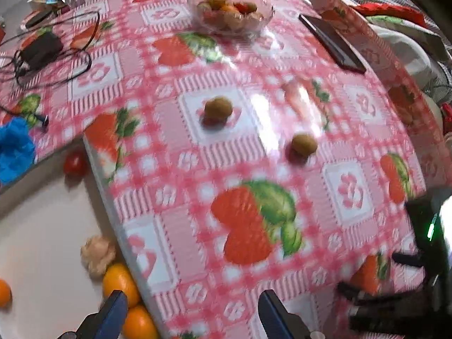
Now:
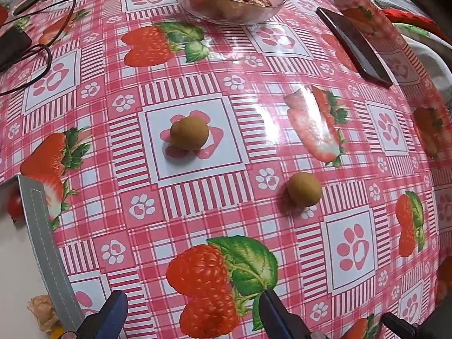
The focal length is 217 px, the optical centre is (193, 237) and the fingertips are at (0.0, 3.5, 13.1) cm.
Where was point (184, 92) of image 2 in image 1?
[209, 83]
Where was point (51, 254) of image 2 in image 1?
[109, 202]
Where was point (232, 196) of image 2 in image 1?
[253, 152]
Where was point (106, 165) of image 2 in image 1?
[156, 133]
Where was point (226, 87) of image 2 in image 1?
[238, 80]
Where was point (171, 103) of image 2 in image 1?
[200, 90]
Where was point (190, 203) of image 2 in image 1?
[224, 157]
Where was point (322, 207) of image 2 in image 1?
[320, 159]
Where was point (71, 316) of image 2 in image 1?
[127, 254]
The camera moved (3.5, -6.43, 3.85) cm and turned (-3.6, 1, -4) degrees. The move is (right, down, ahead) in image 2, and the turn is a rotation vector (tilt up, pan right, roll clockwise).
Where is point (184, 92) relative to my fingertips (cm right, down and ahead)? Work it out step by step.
In image 1: (209, 83)
Lens distortion: too large to triangulate
Depth by eye: about 15.4 cm
Right of the camera: about -0.7 cm
Down from the camera: about -12.3 cm
From the fingertips = (right, down, depth) - fingertips = (-0.7, -12.3, 15.4) - (0.0, 3.5, 13.1) = (-0.7, -15.8, 2.3) cm
Between the fingers? no
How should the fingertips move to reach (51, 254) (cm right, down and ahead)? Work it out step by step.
In image 1: (109, 202)
Lens distortion: too large to triangulate
Depth by eye: about 14.2 cm
Right of the camera: about -11.0 cm
Down from the camera: about 1.4 cm
From the fingertips = (right, down, depth) - fingertips = (-11.0, 1.4, 14.2) - (0.0, 3.5, 13.1) = (-11.0, -2.1, 1.1) cm
Between the fingers? no
